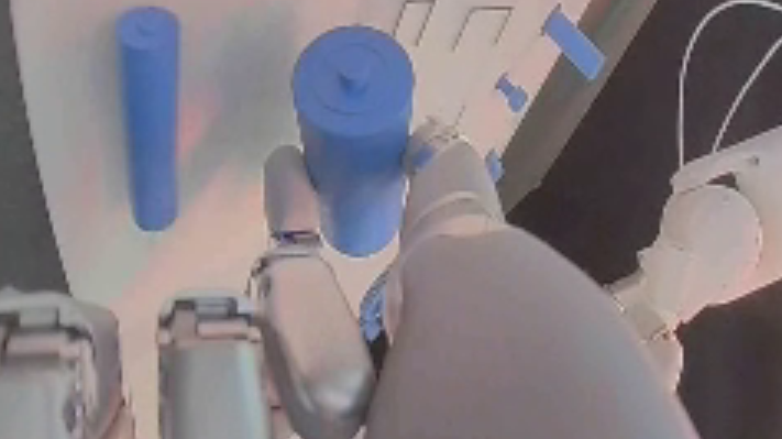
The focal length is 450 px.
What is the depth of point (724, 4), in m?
0.546
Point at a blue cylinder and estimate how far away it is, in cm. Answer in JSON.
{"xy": [146, 37], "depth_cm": 8.1}
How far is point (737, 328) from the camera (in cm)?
81.6
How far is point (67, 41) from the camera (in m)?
0.077
